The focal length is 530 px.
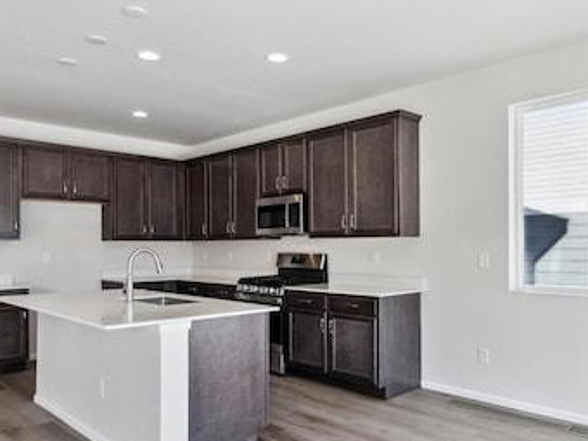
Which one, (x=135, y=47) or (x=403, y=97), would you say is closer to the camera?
(x=135, y=47)

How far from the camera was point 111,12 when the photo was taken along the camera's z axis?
10.5ft

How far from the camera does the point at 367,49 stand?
3717mm

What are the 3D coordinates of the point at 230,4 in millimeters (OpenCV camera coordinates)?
(-344, -1200, 3067)

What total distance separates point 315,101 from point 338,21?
1.77 meters

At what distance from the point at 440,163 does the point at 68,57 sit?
2.91 m

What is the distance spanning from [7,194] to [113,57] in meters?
2.34

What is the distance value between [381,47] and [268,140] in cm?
221

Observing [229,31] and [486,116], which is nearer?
[229,31]

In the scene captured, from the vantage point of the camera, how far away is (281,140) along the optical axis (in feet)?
17.8

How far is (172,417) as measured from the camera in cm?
277

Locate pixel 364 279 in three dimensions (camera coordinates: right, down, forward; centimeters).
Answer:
(67, 56, 493)

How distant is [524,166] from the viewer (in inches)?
155

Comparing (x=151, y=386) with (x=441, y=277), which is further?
(x=441, y=277)

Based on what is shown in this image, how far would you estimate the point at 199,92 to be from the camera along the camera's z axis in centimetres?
477

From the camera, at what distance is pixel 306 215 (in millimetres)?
5123

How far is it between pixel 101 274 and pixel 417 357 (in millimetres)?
3858

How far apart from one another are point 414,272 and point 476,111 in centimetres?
140

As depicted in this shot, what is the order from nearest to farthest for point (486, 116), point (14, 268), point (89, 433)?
point (89, 433)
point (486, 116)
point (14, 268)

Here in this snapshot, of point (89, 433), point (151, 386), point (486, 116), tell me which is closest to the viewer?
point (151, 386)

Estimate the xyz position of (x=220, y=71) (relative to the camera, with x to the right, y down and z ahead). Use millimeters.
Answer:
(-557, -1137, 4207)

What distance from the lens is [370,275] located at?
4876mm

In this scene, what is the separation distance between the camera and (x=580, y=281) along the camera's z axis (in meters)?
3.61
